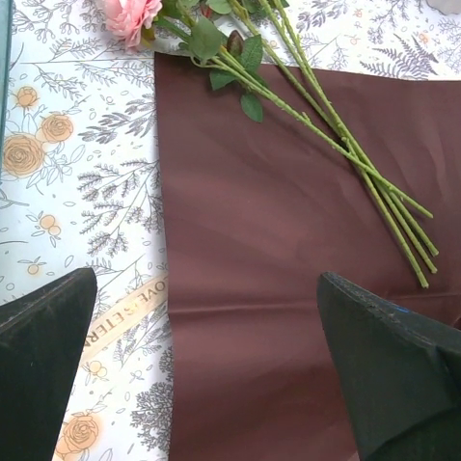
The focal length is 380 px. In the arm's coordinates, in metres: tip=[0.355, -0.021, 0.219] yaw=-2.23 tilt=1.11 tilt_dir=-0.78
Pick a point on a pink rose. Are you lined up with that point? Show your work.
Pink rose: at (129, 14)
Going straight down, the gripper lands at: (152, 299)
Gap right in the picture ≈ -0.035 m
Gap up in the picture ≈ 0.243 m
Picture right, in the arm's axes = (cos(yaw), sin(yaw)) = (cos(-2.23), sin(-2.23)) = (-0.612, -0.790)
Picture up, in the arm's axes = (-sin(yaw), cos(yaw)) = (0.790, -0.612)
Move = gap right * picture right + gap up * picture up = -0.035 * (-0.612, -0.790) + 0.243 * (0.790, -0.612) = (0.213, -0.121) m
Goal = tip + move = (0.355, -0.021) + (0.213, -0.121) = (0.568, -0.142) m
Distance to move = sqrt(0.213^2 + (-0.121)^2) = 0.245 m
Lined up (within 0.02 m)? 0.245 >= 0.02, so no
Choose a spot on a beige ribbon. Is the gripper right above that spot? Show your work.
Beige ribbon: at (126, 313)
Going straight down, the gripper lands at: (152, 299)
Gap right in the picture ≈ -0.022 m
Gap up in the picture ≈ -0.013 m
Picture right, in the arm's axes = (cos(yaw), sin(yaw)) = (cos(-2.23), sin(-2.23)) = (-0.612, -0.790)
Picture up, in the arm's axes = (-sin(yaw), cos(yaw)) = (0.790, -0.612)
Move = gap right * picture right + gap up * picture up = -0.022 * (-0.612, -0.790) + (-0.013) * (0.790, -0.612) = (0.003, 0.025) m
Goal = tip + move = (0.355, -0.021) + (0.003, 0.025) = (0.358, 0.004) m
Distance to move = sqrt(0.003^2 + 0.025^2) = 0.025 m
Lined up (within 0.02 m)? 0.025 >= 0.02, so no
